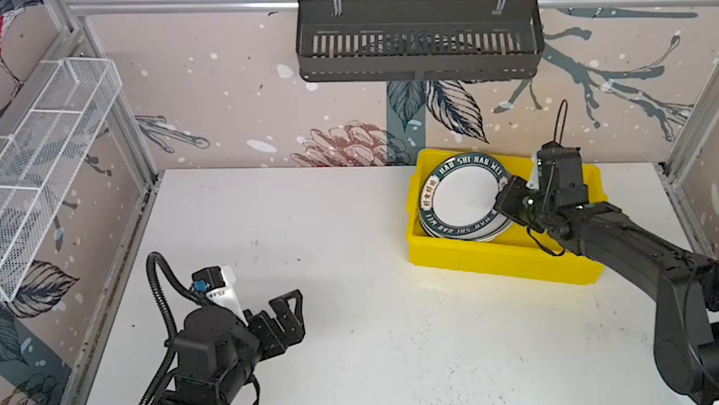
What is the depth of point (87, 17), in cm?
100.4
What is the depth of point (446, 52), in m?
1.09
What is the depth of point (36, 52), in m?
0.94
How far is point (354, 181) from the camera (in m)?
1.28
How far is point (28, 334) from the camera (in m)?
0.88
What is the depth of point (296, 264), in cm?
108.7
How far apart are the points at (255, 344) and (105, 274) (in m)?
0.58
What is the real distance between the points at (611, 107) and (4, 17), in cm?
112.3
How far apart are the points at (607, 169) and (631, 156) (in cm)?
7.7
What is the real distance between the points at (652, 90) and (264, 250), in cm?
86.1
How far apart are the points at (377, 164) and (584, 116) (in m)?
0.47
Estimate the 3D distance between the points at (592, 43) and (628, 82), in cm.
13.0
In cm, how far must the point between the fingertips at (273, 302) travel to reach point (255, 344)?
11.8
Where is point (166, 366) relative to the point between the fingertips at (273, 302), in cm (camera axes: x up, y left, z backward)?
-3.9, 7.8, 21.2
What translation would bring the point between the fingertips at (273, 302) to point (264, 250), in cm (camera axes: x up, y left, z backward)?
6.1, 7.5, -27.8
